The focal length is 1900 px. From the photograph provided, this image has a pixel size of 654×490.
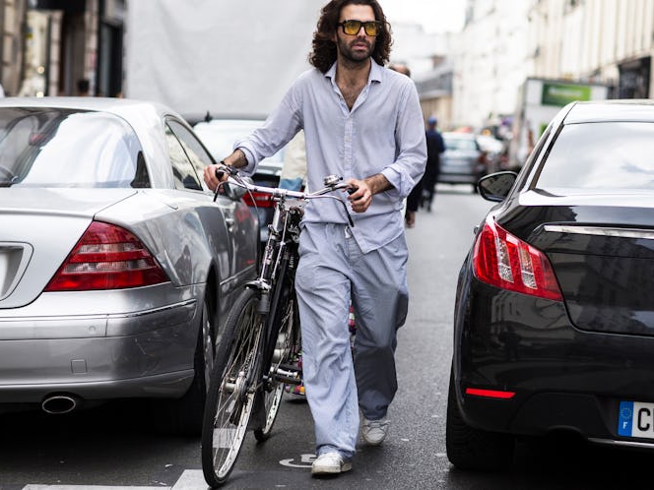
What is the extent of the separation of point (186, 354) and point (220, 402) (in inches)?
31.6

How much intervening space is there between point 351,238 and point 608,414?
5.10 feet

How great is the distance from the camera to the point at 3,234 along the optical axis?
6.90 meters

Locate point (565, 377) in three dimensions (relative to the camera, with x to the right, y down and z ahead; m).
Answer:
(0.78, 0.43, 6.20)

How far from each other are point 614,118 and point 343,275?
125 centimetres

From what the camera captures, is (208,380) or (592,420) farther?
(208,380)

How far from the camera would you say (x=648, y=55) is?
60571mm

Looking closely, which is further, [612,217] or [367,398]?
[367,398]

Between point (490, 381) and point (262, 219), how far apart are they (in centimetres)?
724

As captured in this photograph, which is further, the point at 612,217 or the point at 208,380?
the point at 208,380

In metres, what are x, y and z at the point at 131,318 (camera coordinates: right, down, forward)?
(-0.71, 0.27, 6.92)

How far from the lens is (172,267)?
291 inches

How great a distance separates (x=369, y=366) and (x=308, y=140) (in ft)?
3.11

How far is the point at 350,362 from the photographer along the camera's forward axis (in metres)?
7.32

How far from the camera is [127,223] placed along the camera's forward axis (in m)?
7.05

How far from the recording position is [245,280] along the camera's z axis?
9.79 m

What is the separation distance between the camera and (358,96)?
743cm

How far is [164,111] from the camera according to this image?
9.09 metres

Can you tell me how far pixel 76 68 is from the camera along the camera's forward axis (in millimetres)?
41241

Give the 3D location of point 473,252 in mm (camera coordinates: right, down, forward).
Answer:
(528, 27, 6864)

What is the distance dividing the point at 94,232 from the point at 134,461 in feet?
3.43
